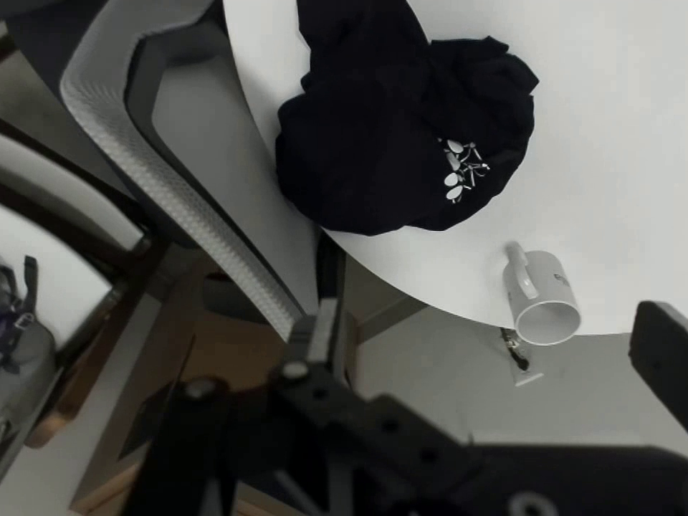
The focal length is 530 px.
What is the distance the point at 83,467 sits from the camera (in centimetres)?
134.4

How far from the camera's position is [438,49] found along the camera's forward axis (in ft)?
1.739

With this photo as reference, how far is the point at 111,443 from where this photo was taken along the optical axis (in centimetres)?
130.2

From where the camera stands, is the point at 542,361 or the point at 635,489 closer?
the point at 635,489

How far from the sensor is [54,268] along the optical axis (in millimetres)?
1049

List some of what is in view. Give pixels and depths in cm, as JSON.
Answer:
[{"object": "t-shirt", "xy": [373, 136], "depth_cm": 52.0}]

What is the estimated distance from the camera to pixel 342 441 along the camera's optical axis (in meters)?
0.094

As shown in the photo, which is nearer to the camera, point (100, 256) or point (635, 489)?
point (635, 489)

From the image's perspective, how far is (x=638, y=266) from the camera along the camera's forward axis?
0.694 meters

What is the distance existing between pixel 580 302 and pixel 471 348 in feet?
2.249

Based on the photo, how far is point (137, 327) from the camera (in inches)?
66.01

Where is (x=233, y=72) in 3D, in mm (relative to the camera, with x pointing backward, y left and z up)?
(-593, 120, 205)

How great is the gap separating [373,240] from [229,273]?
404 millimetres

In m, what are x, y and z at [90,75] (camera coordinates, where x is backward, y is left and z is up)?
(-0.329, 0.151, 0.110)

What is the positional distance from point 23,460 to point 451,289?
44.22 inches

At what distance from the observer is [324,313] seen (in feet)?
0.482

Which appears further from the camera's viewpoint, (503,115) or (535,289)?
(535,289)

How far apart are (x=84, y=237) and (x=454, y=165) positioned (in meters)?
0.856
